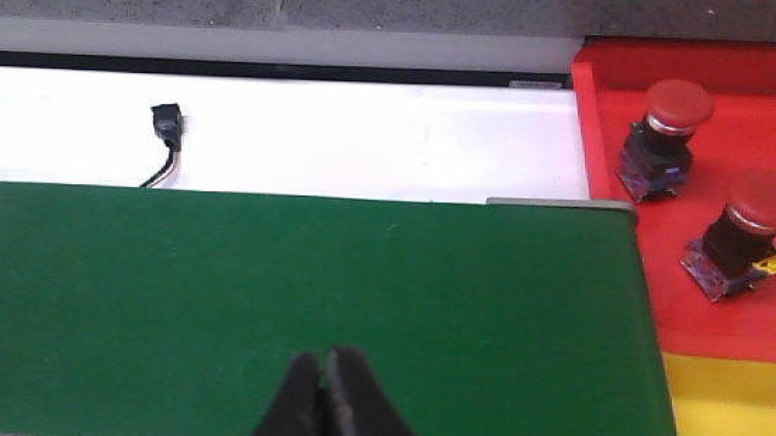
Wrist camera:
Query: Should you shift left or right to be lined up with the red button at (681,104)?
Result: Right, I think.
Query: Is the red button at (681,104) still farther away than 700mm along the line the tool tip is pointing?
Result: no
Query: The small black connector at (167,116): left or right of the hand?
Result: Pretty sure it's left.
Query: How far across, left or right, is the yellow tray at (724,400) from the jaws?
Result: 207mm right or so.
Query: Along the approach direction, how far must the gripper still advance to reach the small black connector at (167,116)?
Result: 413mm more.
Query: What's the approach distance from the fingertips to the yellow tray at (724,400)?
Result: 214mm ahead.
